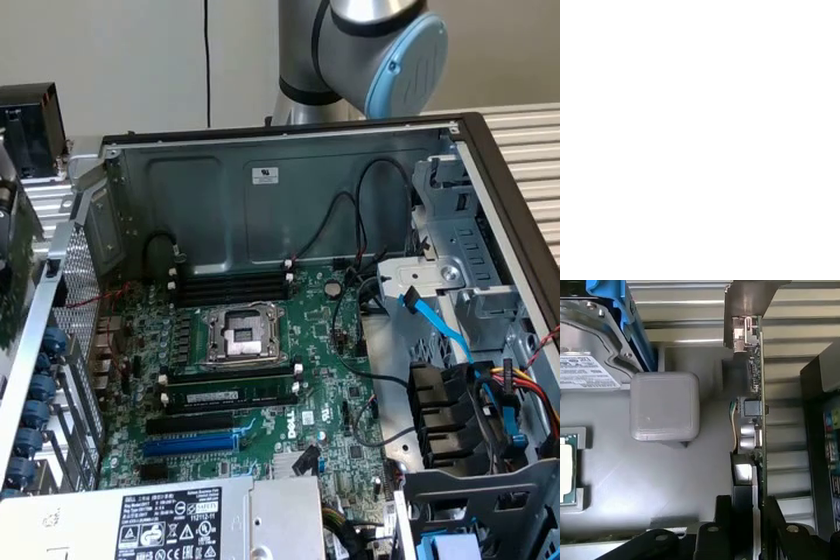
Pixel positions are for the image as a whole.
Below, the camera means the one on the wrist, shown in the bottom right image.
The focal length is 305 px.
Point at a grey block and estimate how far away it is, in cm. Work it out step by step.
Position in the image: (664, 406)
Endpoints: (630, 406), (699, 406)
Apparent size = 699 - 630 = 69 px
Actual size ≈ 2.8 cm
Distance from the camera = focal length × actual size / apparent size = 305 × 2.8 / 69 = 12.4 cm
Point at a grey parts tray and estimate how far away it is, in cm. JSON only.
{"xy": [632, 506], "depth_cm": 24.4}
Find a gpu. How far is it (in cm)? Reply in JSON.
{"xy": [753, 404], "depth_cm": 13.8}
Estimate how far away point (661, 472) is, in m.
0.252
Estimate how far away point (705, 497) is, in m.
0.252
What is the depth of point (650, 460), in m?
0.253
